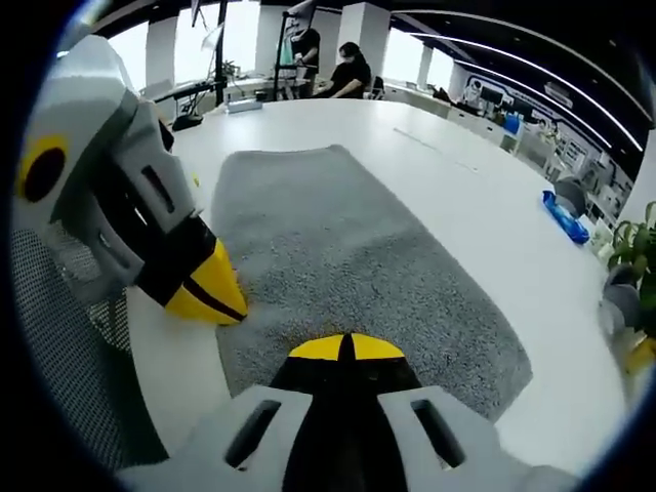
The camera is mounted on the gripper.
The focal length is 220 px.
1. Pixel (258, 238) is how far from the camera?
The depth is 17.4 cm.
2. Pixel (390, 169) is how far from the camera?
The depth is 30.4 cm.
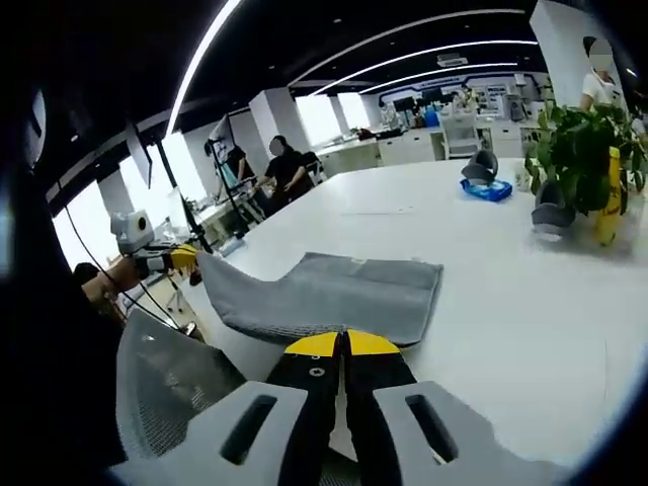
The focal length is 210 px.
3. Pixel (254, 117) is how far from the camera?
The depth is 419.4 cm.
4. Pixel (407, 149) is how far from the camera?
The depth is 258.2 cm.
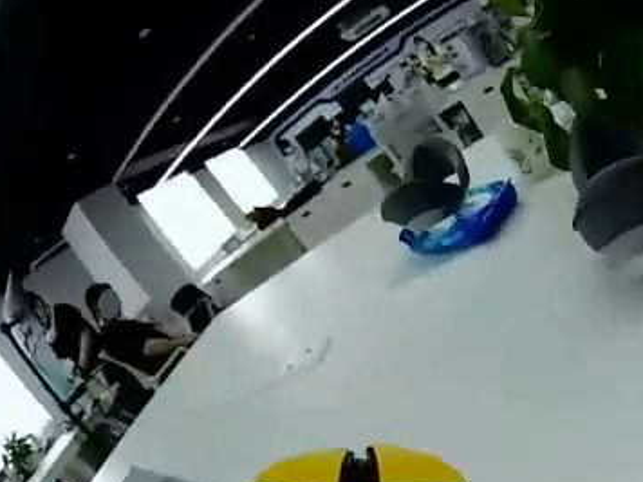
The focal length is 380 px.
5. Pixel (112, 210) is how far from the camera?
The depth is 436.0 cm.
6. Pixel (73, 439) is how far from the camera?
The depth is 172.8 cm.
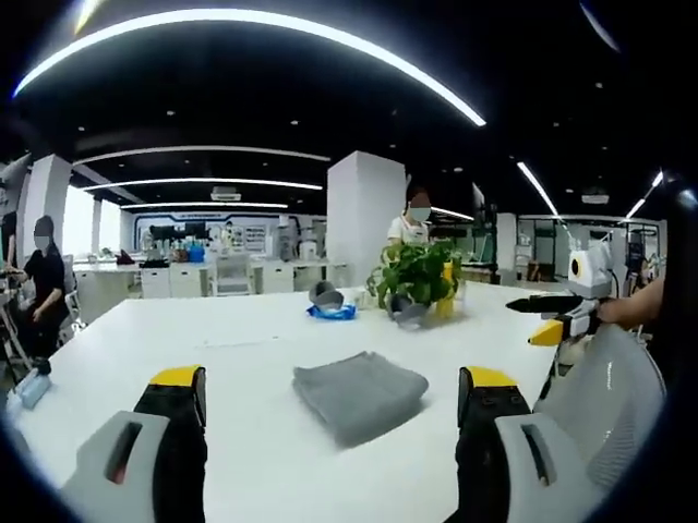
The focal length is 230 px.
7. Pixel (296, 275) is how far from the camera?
The depth is 330.6 cm.
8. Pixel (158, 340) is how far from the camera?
The depth is 47.2 cm.
